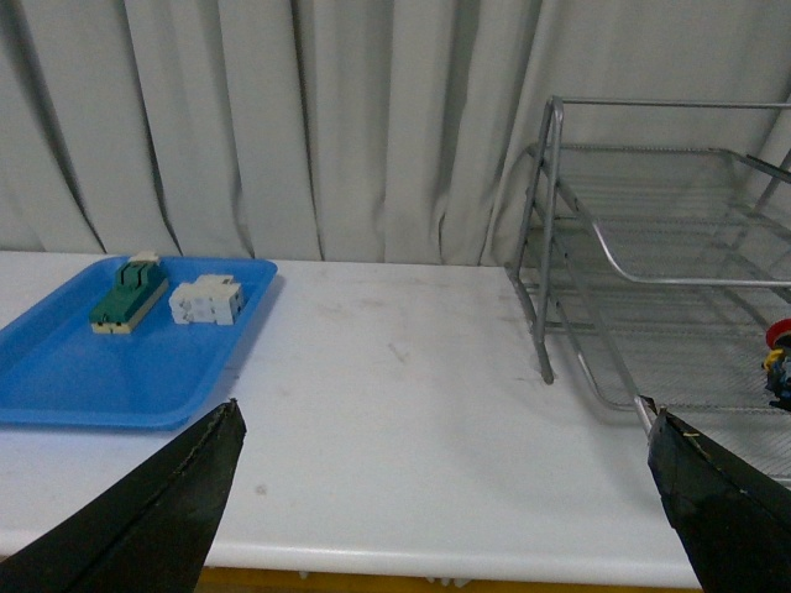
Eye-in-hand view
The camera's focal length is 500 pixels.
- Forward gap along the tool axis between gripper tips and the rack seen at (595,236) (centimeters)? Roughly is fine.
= 31
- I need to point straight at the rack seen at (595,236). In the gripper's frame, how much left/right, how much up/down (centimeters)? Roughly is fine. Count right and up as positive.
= 16, -9
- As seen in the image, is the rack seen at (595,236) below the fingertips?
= no
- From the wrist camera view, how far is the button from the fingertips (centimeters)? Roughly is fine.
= 39
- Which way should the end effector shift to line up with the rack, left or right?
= right
